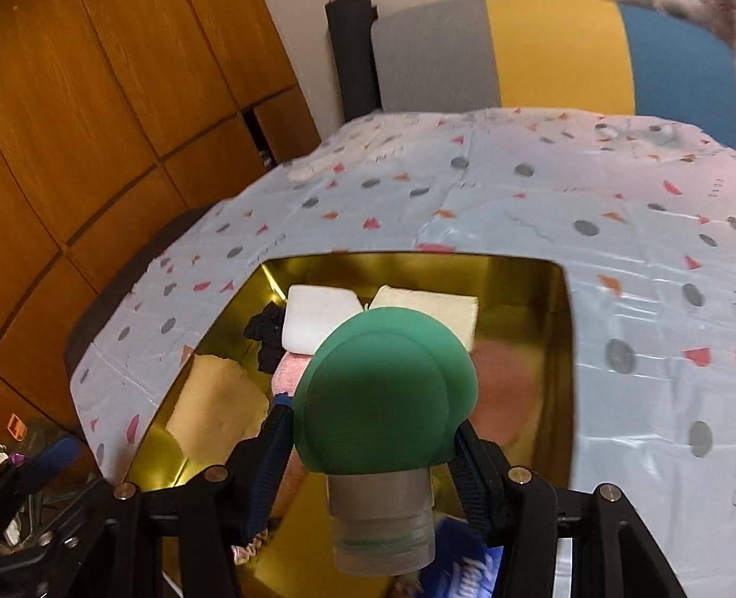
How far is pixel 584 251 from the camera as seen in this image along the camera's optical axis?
27.6cm

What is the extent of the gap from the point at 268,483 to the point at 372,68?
1.185 m

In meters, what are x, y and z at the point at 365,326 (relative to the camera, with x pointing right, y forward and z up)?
(-0.001, 0.115, -0.010)

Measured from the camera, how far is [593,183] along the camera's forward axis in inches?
15.06

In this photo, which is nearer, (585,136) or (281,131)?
(585,136)

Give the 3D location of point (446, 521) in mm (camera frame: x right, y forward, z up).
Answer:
(40, 130, -109)

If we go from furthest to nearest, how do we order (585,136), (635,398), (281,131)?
1. (281,131)
2. (585,136)
3. (635,398)

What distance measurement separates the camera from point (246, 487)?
0.227 feet

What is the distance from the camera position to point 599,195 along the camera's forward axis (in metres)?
0.350

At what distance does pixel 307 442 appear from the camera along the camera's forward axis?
101mm

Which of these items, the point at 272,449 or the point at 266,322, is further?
the point at 266,322

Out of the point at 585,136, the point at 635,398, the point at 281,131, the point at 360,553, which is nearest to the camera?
the point at 360,553

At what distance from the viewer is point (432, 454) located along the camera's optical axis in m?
0.087

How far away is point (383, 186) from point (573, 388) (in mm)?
412

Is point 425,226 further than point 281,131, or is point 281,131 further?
point 281,131

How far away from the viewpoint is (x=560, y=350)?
0.188 m

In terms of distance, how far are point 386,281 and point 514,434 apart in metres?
0.166

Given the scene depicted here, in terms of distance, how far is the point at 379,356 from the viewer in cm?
10.0

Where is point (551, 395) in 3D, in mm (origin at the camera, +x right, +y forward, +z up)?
(124, 186, -63)

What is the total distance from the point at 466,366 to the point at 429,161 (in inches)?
18.72

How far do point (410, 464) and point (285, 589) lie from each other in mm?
126

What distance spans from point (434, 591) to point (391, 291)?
21.1 cm

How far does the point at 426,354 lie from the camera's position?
98 millimetres
